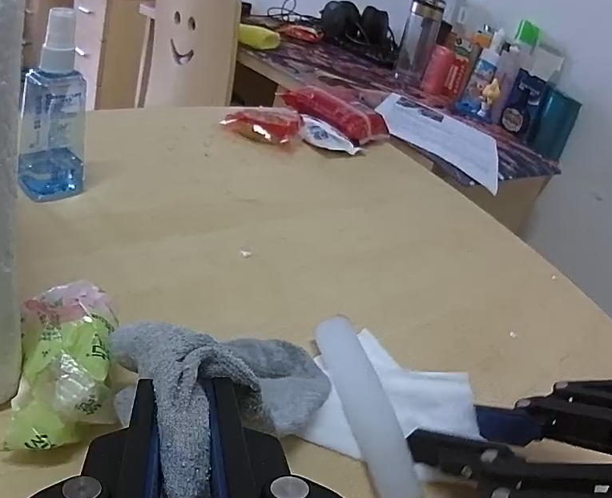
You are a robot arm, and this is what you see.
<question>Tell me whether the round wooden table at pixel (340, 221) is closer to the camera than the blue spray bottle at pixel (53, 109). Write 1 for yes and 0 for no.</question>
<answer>0</answer>
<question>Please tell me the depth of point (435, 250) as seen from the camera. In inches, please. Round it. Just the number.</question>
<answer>16</answer>
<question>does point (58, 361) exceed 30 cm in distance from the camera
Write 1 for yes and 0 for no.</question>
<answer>0</answer>
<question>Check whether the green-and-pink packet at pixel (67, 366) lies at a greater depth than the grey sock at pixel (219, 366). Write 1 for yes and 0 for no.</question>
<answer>1</answer>
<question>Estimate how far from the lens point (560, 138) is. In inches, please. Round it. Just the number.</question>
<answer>38</answer>
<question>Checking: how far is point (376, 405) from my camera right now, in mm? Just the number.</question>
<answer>224</answer>
